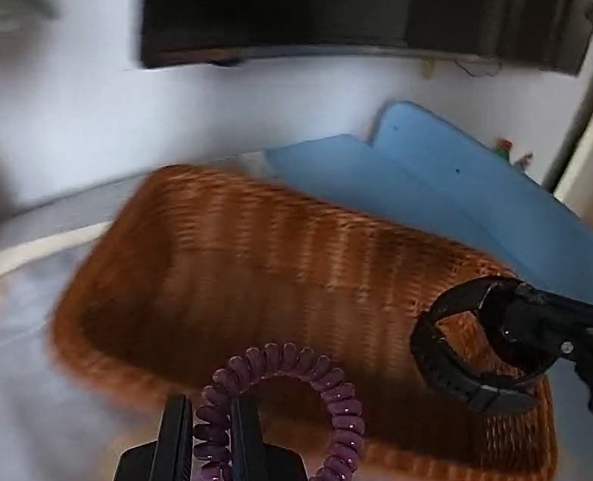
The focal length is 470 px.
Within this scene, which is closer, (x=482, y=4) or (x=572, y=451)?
(x=572, y=451)

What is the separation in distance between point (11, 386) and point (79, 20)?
0.845ft

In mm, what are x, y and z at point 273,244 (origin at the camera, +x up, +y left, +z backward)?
(-3, 17, -346)

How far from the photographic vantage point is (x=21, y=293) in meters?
0.279

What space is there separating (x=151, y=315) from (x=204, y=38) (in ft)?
0.569

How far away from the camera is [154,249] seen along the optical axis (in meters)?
0.301

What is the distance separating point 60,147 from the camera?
33.6 cm

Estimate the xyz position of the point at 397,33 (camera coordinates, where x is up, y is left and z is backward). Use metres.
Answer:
(0.175, -0.090, -0.363)

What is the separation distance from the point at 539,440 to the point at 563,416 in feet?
0.435

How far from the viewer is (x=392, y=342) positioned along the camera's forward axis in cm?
32.4

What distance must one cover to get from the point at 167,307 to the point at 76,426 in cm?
9.7

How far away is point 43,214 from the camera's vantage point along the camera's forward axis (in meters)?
0.331

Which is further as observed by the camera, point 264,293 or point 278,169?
point 278,169

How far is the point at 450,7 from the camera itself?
1.282ft

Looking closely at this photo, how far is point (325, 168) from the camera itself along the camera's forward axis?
1.669ft

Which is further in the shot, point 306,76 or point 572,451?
point 306,76

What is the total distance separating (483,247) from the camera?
18.72 inches

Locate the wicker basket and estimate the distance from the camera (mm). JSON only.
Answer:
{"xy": [225, 254], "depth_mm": 346}

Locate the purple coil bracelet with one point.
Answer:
(285, 413)
